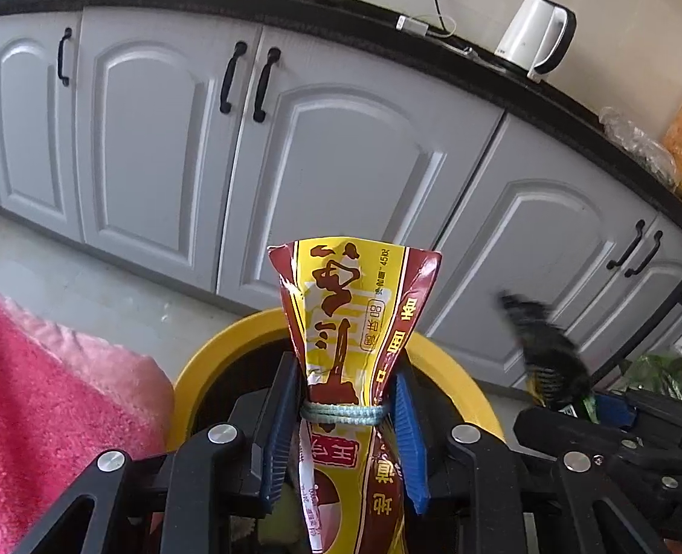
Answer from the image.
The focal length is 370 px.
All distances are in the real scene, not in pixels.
Next, the distance between the spot at [328, 357] and the spot at [659, 264].
853 millimeters
Next, the distance between the spot at [434, 78] and the spot at [627, 339].
790 millimeters
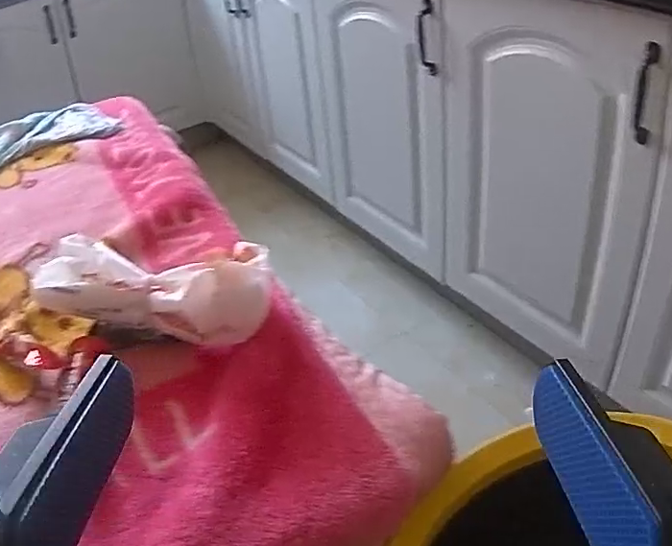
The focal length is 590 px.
Next, the distance between the spot at [62, 222] and the spot at [655, 378].
805 millimeters
Next, the distance between the spot at [466, 3] and the spot at [377, 90].
324 millimeters
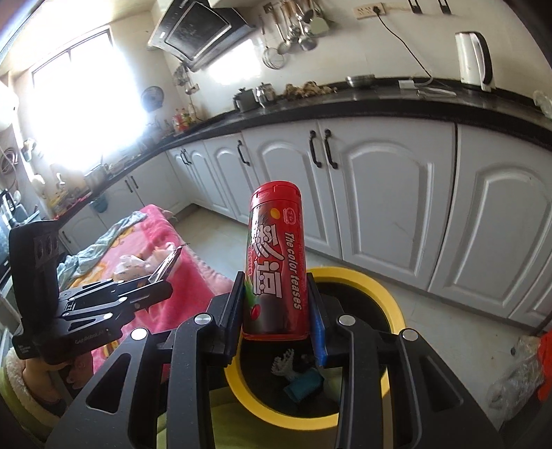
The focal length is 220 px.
Next, the distance between the spot at [243, 307] and the spot at [170, 292].
112 millimeters
Next, the distance between the spot at [169, 320] and the spot at [98, 220].
1740 millimeters
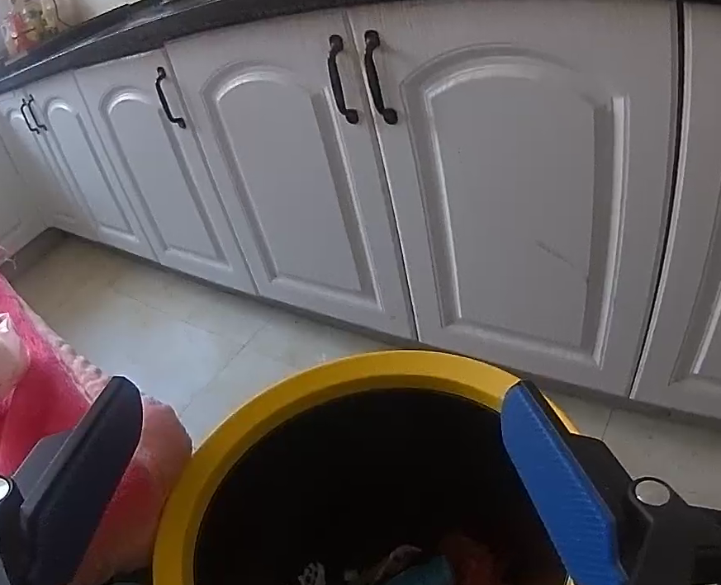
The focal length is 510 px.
Next, the distance between the spot at [371, 227] and the spot at [712, 351].
560 millimeters
Next, the distance between the spot at [372, 159] and the spot at [479, 75].
219 millimeters
